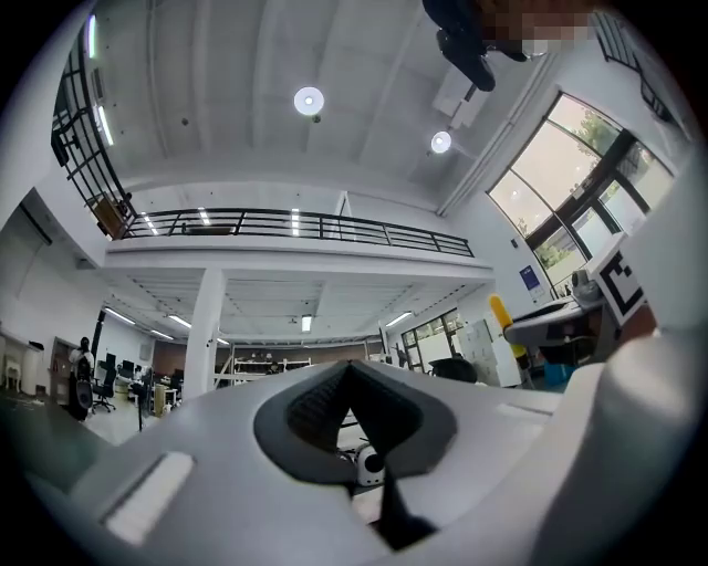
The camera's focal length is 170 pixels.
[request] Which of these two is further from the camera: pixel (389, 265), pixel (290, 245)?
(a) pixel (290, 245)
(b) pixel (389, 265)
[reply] b
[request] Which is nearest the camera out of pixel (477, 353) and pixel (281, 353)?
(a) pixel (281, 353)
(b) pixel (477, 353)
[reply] b
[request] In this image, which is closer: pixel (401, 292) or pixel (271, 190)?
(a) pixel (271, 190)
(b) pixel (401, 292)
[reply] b
